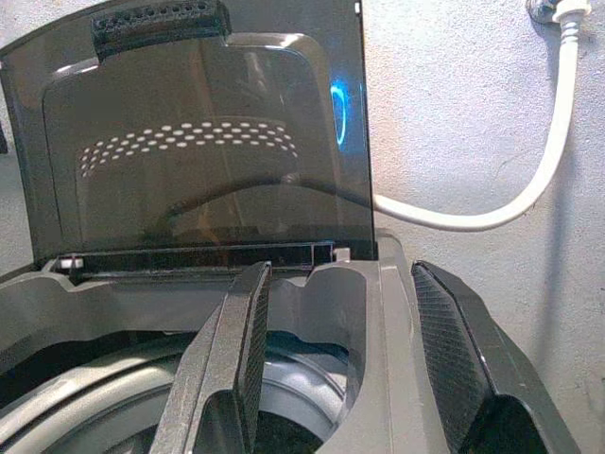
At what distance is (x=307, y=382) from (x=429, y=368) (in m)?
0.345

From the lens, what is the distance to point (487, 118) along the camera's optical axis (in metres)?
0.523

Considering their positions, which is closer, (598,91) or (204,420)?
(204,420)

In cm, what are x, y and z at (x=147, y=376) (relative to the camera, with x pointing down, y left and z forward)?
(20.0, 20.0, 49.3)

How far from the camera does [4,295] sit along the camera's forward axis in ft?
1.420

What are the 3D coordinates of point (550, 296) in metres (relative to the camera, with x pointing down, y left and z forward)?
(0.106, -0.355, 0.543)

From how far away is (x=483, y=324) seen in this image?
0.258 feet

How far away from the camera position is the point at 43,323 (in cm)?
45.0

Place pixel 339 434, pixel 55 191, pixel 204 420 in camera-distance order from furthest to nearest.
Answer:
1. pixel 55 191
2. pixel 339 434
3. pixel 204 420

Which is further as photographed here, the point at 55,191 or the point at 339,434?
the point at 55,191

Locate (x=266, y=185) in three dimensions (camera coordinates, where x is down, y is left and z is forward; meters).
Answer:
(-0.041, 0.040, 0.427)

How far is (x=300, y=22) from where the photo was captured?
378mm

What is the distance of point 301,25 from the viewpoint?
0.379 meters

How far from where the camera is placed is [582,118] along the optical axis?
497mm

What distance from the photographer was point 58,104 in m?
0.446

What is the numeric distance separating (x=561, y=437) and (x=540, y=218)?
55.0cm

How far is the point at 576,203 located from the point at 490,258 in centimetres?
13.2

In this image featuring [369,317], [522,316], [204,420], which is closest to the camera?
[204,420]

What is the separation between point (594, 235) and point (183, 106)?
0.558 metres

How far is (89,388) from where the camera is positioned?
1.539 feet

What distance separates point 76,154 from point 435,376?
49.2cm

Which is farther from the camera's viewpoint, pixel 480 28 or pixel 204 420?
pixel 480 28

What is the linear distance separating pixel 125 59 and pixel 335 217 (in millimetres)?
286
